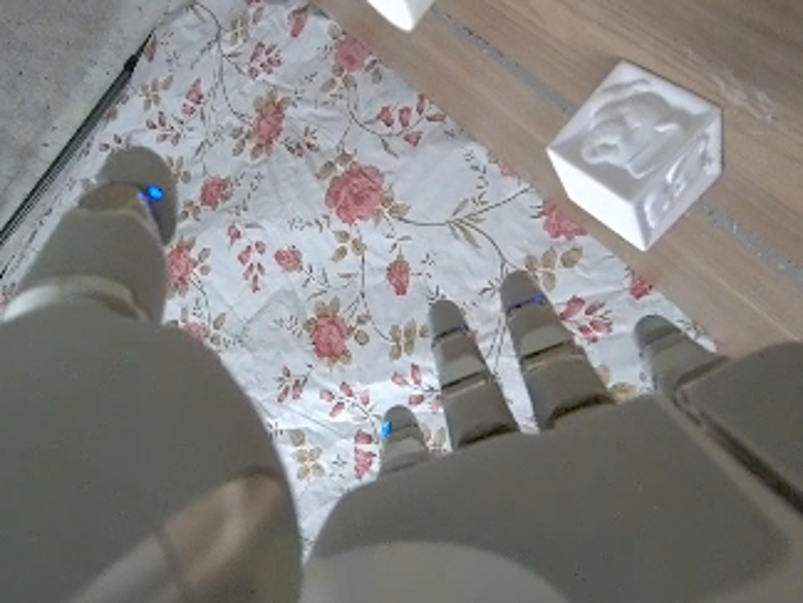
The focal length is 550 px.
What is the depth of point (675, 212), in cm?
27.6
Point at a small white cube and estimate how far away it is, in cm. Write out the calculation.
Pixel: (638, 147)
Opposite edges: (586, 104), (695, 198)
Size in the image = sqrt((695 - 586)**2 + (198 - 104)**2) = 144 px
Physical size ~ 6.8 cm
Distance = focal length * physical size / size in the image = 550 * 6.8 / 144 = 26.0 cm
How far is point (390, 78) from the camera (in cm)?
73.7
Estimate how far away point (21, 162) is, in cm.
101.3
